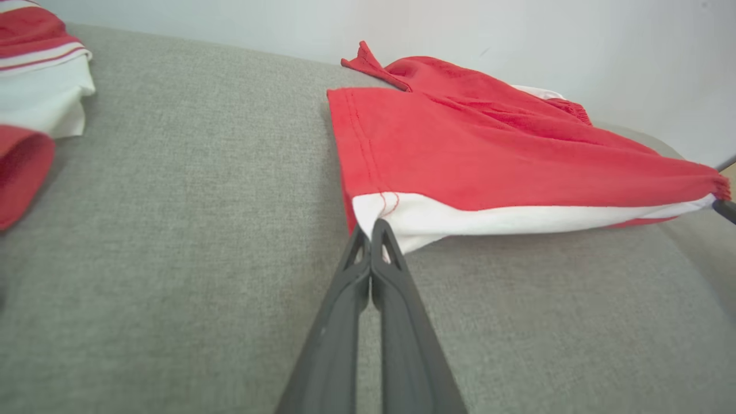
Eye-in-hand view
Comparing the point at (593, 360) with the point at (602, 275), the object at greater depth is the point at (602, 275).
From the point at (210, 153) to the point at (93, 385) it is 10.2 cm.
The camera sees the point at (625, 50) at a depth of 49.7 cm.
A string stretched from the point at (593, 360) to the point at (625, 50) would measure 62.4 cm.
